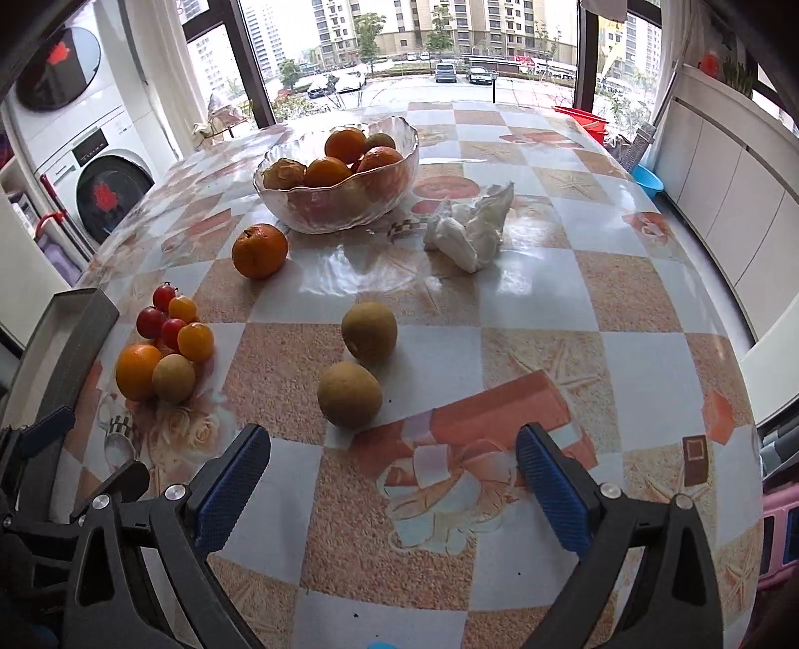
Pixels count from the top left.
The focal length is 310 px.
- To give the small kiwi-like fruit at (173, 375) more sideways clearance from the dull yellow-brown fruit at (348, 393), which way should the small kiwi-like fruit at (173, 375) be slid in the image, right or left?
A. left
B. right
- A
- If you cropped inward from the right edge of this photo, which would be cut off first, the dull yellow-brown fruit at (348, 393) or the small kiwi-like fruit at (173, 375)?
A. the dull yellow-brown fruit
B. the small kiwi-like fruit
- A
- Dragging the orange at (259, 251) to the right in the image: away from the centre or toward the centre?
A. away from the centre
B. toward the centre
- B
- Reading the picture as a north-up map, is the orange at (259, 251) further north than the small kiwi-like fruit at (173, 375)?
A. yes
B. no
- A
